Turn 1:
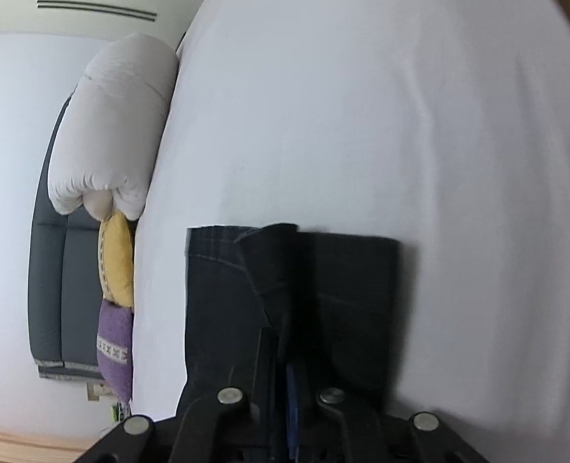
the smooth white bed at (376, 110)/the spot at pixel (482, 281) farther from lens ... The smooth white bed at (376, 110).
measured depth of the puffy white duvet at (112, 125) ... 0.810 m.
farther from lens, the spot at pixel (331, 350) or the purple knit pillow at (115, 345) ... The purple knit pillow at (115, 345).
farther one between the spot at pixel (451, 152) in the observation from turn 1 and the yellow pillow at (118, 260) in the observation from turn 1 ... The yellow pillow at (118, 260) in the observation from turn 1.
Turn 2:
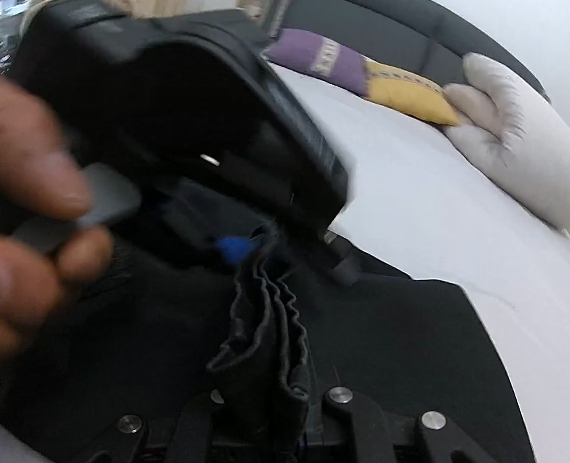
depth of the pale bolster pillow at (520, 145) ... 0.856 m.
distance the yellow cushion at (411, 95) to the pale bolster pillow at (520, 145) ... 0.561 m.
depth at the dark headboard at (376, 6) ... 1.562 m.
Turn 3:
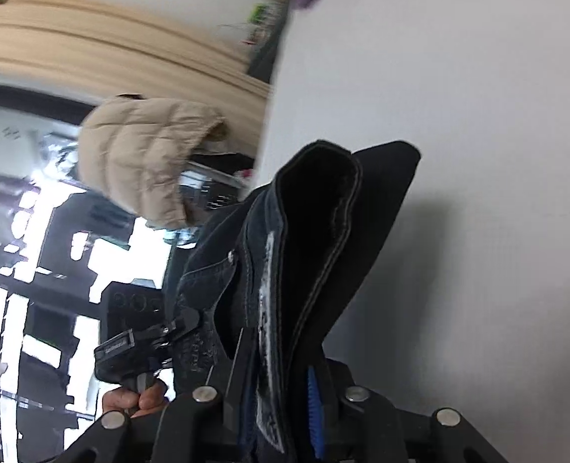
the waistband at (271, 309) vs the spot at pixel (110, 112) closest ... The waistband at (271, 309).
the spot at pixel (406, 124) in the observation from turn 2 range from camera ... 1.064 m.
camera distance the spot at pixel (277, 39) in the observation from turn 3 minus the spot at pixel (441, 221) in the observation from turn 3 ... 1.309 m.
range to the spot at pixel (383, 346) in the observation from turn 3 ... 0.197 m.
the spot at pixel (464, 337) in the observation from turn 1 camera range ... 0.074 m.
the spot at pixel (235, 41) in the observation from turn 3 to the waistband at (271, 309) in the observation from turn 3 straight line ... 2.206 m.
